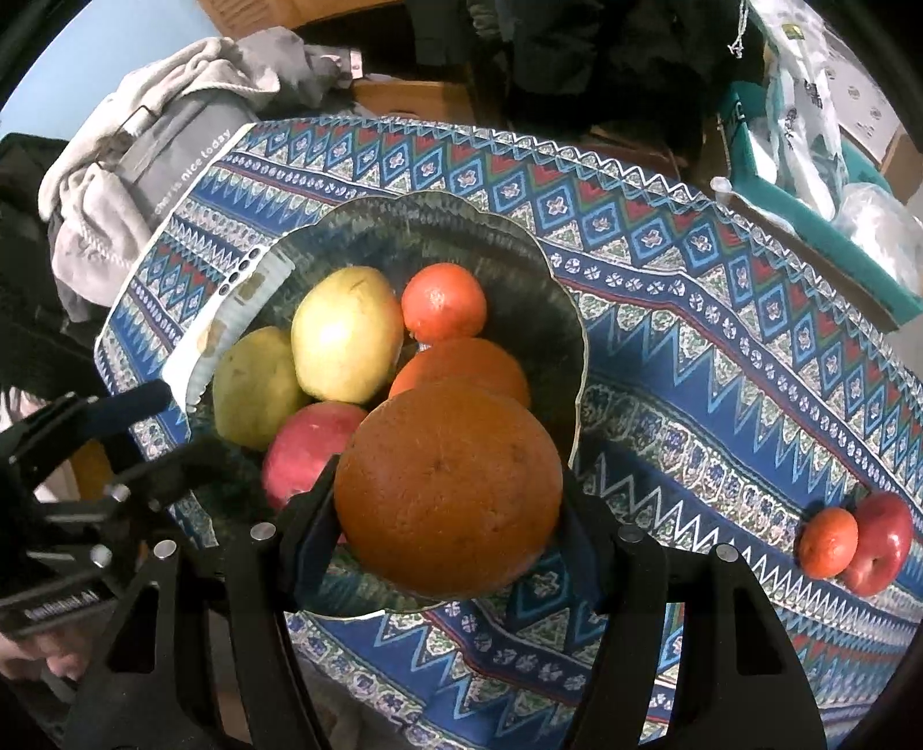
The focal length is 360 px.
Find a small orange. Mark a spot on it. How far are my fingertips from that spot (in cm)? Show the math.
Where the fingertips would meet: at (449, 471), depth ≈ 12.9 cm
Small orange: at (443, 303), depth ≈ 18.0 cm
Forward = object depth - fingertip depth = 18.0 - 12.9 = 5.1 cm
Right of the fingertips ≈ -0.2 cm
Down from the fingertips ≈ -7.2 cm
Distance = sqrt(forward^2 + right^2 + down^2) = sqrt(5.1^2 + (-0.2)^2 + (-7.2)^2) = 8.8 cm
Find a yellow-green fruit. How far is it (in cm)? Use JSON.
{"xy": [347, 326], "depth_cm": 17.2}
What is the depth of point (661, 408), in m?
0.151
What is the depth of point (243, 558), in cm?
6.2
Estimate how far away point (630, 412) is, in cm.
15.3
